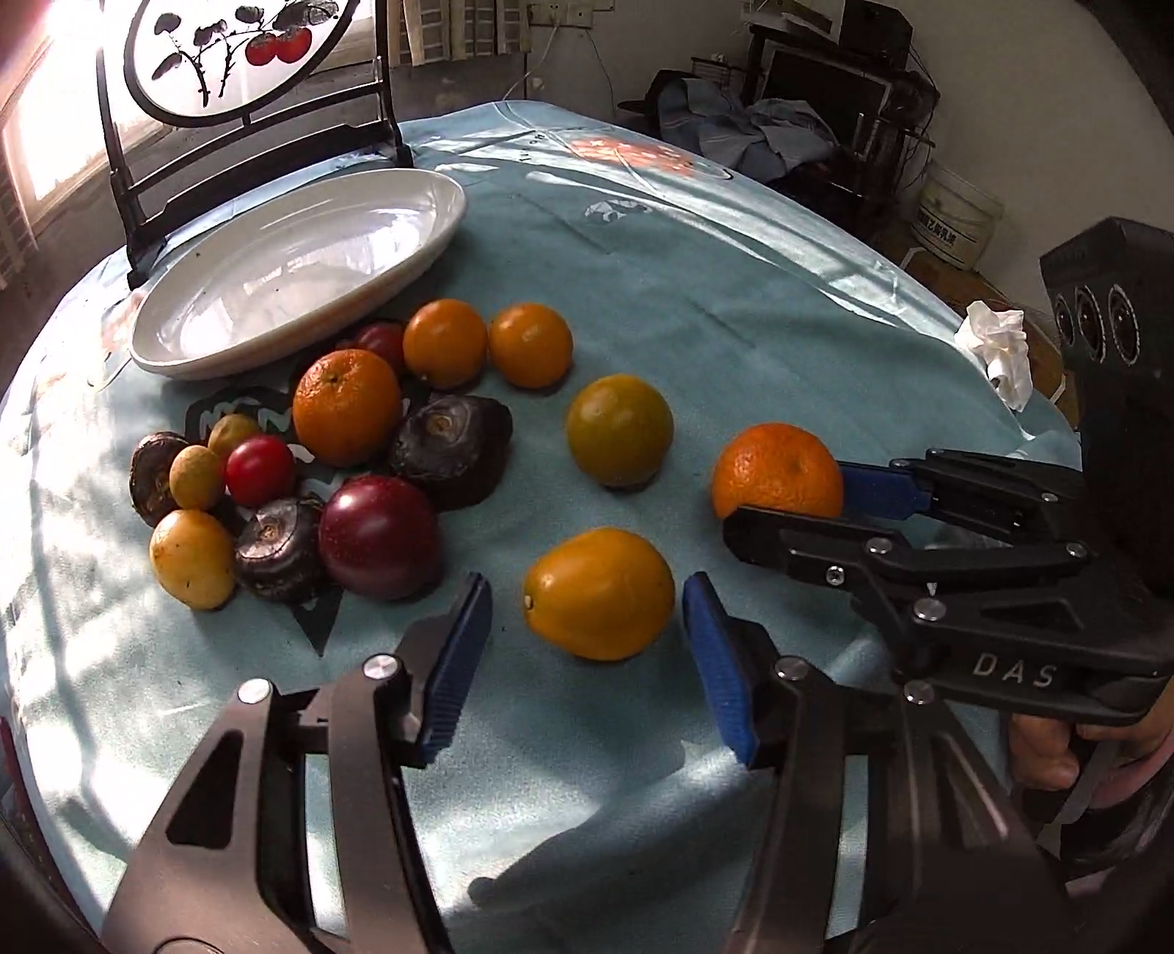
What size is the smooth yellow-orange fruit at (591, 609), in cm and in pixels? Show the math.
Real size ≈ 3.7 cm
Opposite edges: (568, 651), (633, 534)
Size in the image = √((633 - 568)² + (651 - 534)²) = 134 px
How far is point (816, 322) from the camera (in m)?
0.221
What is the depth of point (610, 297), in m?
0.240
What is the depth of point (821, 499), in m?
0.125
